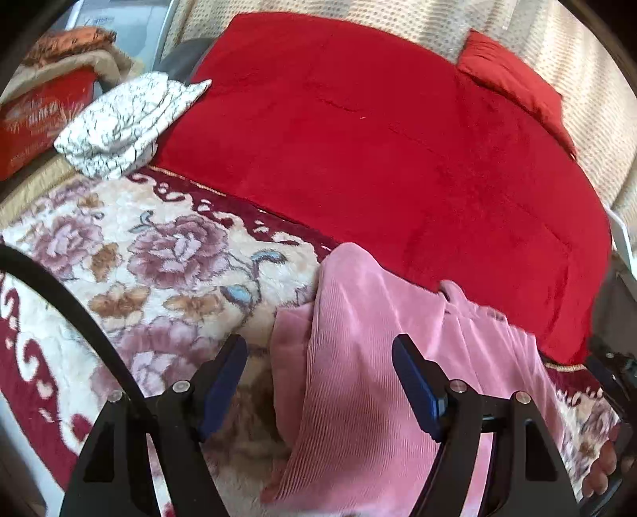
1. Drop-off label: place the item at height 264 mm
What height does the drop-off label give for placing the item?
The label gives a height of 264 mm.
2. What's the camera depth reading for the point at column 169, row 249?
approximately 10.2 inches
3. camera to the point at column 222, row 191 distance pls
approximately 15.9 inches
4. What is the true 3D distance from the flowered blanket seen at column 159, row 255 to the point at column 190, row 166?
approximately 10.2 inches
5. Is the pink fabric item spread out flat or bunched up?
Loosely bunched up
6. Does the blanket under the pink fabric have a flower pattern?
Yes, it has a pattern of large flowers.
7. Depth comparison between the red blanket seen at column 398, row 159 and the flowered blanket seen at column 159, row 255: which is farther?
the red blanket
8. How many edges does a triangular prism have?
Nine edges
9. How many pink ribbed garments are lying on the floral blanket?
Just one
